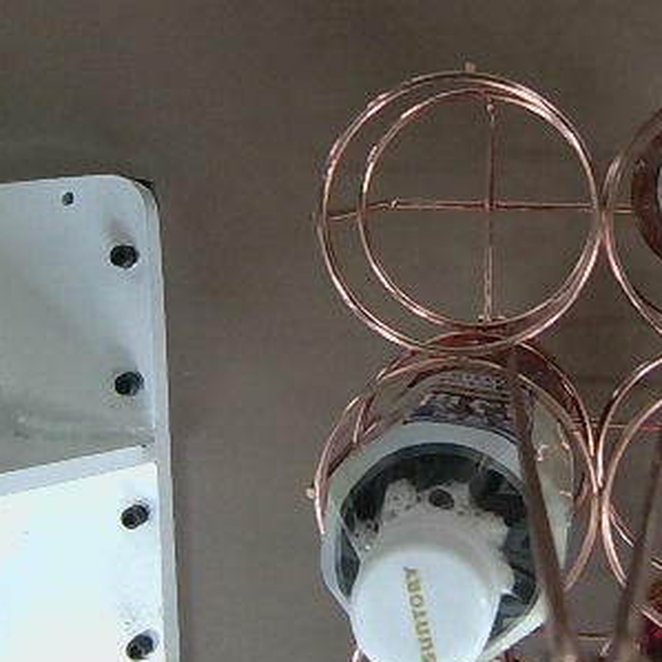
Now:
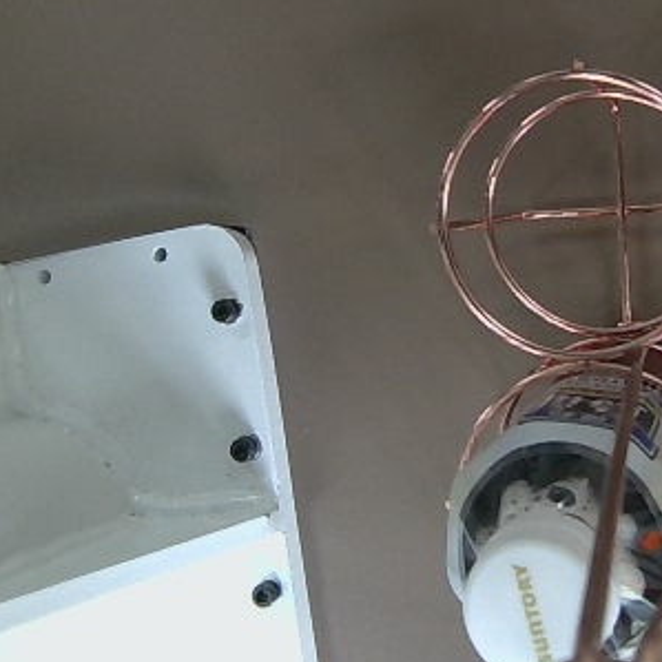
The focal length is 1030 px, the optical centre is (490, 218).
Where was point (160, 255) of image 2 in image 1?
[67, 199]
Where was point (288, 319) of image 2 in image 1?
[182, 270]
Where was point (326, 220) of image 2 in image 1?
[226, 182]
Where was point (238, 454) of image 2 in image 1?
[121, 388]
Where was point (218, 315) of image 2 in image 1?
[115, 259]
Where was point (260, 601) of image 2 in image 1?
[128, 522]
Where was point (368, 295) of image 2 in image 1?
[258, 255]
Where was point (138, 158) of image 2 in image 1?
[55, 105]
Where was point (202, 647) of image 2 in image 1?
[71, 561]
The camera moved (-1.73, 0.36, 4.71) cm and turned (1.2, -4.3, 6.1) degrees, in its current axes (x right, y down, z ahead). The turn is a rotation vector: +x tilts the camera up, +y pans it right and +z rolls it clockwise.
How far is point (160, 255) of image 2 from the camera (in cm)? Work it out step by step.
Match in image 1: (67, 199)
Lens distortion: small
With the camera's turn undone = (67, 199) rotated by (-1.2, 4.3, -6.1) degrees = (156, 261)
Disparity in y = 261 - 255 = 6 px, too small to triangulate
Depth ~ 45.6 cm
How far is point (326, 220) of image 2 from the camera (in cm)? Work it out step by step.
Match in image 1: (226, 182)
Lens distortion: small
With the camera's turn undone = (226, 182) rotated by (-1.2, 4.3, -6.1) degrees = (306, 228)
Disparity in x = 306 - 326 = -20 px
Pixels from centre = 306 - 490 = -184 px
Depth = (focal length * move right - pixels from centre * move ahead) / disparity = (1030 * (-1.73) - (-184) * 4.71) / (-20) = (-1781.9 - (-866.64)) / (-20) = -915.26 / (-20) = 45.8 cm
